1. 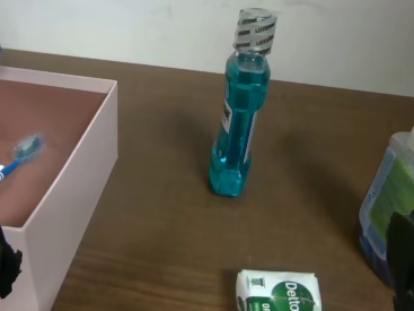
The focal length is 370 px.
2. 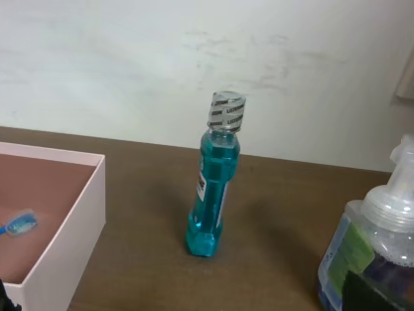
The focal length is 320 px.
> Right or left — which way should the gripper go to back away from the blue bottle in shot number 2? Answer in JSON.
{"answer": "left"}
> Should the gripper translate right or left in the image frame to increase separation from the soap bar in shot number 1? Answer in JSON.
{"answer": "left"}
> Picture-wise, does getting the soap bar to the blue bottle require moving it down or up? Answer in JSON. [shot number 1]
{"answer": "up"}
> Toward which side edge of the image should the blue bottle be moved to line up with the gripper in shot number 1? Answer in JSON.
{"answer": "left"}
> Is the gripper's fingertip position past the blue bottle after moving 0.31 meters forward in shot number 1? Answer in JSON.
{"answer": true}
